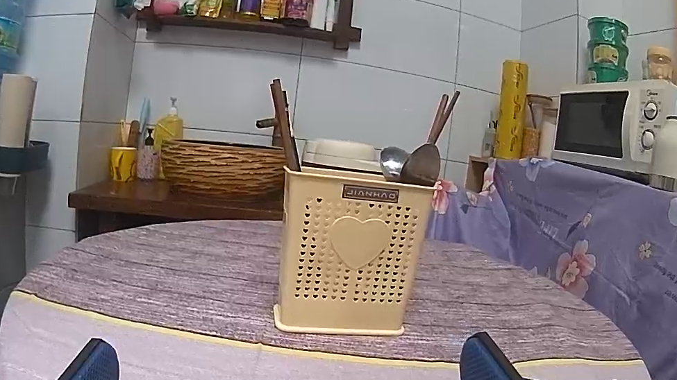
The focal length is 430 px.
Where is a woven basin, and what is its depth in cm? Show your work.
Position in the image: (197, 167)
Endpoints: (219, 197), (224, 143)
Apparent size = sqrt((224 - 219)^2 + (197 - 143)^2) = 54 px
Real size ≈ 13.7 cm
Distance = focal length * real size / apparent size = 430 * 13.7 / 54 = 109.1 cm
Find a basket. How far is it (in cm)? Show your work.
Position in the image: (351, 236)
Endpoints: (281, 248), (417, 260)
Apparent size = sqrt((417 - 281)^2 + (260 - 248)^2) = 137 px
Real size ≈ 13.2 cm
Distance = focal length * real size / apparent size = 430 * 13.2 / 137 = 41.4 cm
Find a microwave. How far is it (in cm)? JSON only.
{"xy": [609, 126], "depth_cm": 89.4}
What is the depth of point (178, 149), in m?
1.06
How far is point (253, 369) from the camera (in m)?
0.33
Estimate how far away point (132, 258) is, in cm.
55.2
